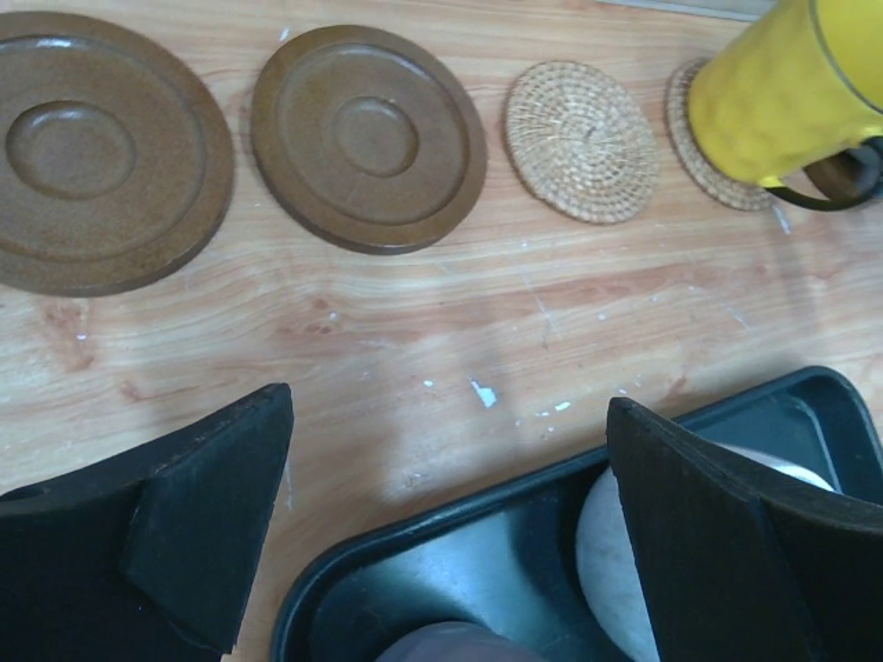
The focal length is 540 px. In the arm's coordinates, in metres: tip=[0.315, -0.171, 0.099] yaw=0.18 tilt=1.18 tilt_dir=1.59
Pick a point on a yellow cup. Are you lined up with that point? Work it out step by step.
Yellow cup: at (789, 97)
Spot straight below the gripper: (374, 429)
Offset right in the picture ≈ 0.185 m
Offset up in the picture ≈ 0.171 m
Picture right, in the arm's axes = (cos(yaw), sin(yaw)) = (cos(0.18), sin(0.18)) = (0.984, 0.179)
Picture up, in the arm's axes = (-sin(yaw), cos(yaw)) = (-0.179, 0.984)
Move = offset right × picture right + offset up × picture up = 0.185 × (0.984, 0.179) + 0.171 × (-0.179, 0.984) = (0.151, 0.201) m
Goal = tip + move = (0.315, -0.171) + (0.151, 0.201) = (0.466, 0.030) m
Distance to move = √(0.151² + 0.201²) = 0.251 m
Lined up (within 0.02 m)? 0.251 ≥ 0.02, so no
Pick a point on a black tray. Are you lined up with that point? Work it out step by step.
Black tray: at (486, 559)
Spot straight below the gripper: (374, 429)
Offset right in the picture ≈ 0.052 m
Offset up in the picture ≈ -0.052 m
Picture right, in the arm's axes = (cos(yaw), sin(yaw)) = (cos(0.18), sin(0.18)) = (0.984, 0.179)
Picture up, in the arm's axes = (-sin(yaw), cos(yaw)) = (-0.179, 0.984)
Move = offset right × picture right + offset up × picture up = 0.052 × (0.984, 0.179) + (-0.052) × (-0.179, 0.984) = (0.060, -0.042) m
Goal = tip + move = (0.315, -0.171) + (0.060, -0.042) = (0.375, -0.213) m
Distance to move = √(0.060² + (-0.042)²) = 0.073 m
Lined up (within 0.02 m)? 0.073 ≥ 0.02, so no
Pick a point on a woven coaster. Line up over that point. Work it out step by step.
Woven coaster: at (581, 144)
Spot straight below the gripper: (374, 429)
Offset right in the picture ≈ 0.101 m
Offset up in the picture ≈ 0.159 m
Picture right, in the arm's axes = (cos(yaw), sin(yaw)) = (cos(0.18), sin(0.18)) = (0.984, 0.179)
Picture up, in the arm's axes = (-sin(yaw), cos(yaw)) = (-0.179, 0.984)
Move = offset right × picture right + offset up × picture up = 0.101 × (0.984, 0.179) + 0.159 × (-0.179, 0.984) = (0.071, 0.175) m
Goal = tip + move = (0.315, -0.171) + (0.071, 0.175) = (0.386, 0.004) m
Distance to move = √(0.071² + 0.175²) = 0.189 m
Lined up to begin with (within 0.02 m)? 0.189 ≥ 0.02, so no
